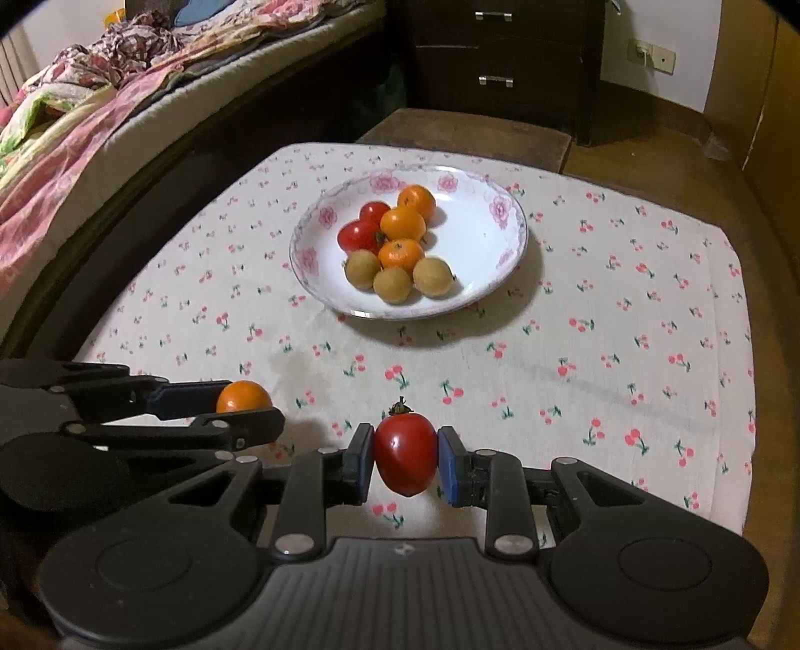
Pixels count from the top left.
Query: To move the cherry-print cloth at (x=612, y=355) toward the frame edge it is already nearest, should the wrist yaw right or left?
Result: left
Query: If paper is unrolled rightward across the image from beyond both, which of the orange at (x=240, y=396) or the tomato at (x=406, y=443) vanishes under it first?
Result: the orange
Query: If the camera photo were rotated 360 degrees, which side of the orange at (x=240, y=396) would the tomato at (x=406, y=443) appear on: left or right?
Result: right
